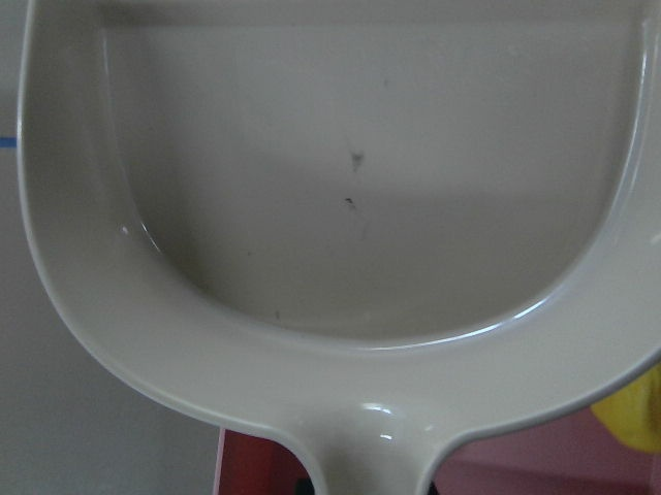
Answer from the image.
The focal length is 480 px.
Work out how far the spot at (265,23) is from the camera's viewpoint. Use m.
0.182
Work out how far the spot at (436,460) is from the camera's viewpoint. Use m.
0.130
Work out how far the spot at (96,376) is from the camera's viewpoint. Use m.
0.444
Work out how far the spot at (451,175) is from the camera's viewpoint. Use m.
0.175
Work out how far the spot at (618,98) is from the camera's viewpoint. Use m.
0.169
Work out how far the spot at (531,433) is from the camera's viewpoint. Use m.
0.378
